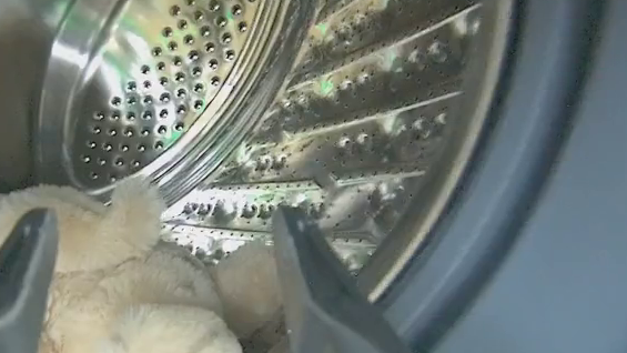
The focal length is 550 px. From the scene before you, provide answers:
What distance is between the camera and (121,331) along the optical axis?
0.249 metres

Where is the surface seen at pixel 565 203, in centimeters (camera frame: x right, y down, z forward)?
(7.5, 0.9, 18.6)

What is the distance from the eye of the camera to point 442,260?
0.223m

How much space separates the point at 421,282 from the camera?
0.229 metres

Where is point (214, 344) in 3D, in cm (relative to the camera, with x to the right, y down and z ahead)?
(-4.6, 8.1, 25.2)

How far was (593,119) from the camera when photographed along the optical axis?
0.173 metres

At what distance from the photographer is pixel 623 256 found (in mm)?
173

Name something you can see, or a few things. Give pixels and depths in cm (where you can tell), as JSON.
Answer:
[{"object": "grey gasket", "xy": [580, 84]}, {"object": "plush toy", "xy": [92, 328], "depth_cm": 25.6}]

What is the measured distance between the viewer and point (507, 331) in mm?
201

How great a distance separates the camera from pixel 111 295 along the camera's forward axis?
269 millimetres

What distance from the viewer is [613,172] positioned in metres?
0.172
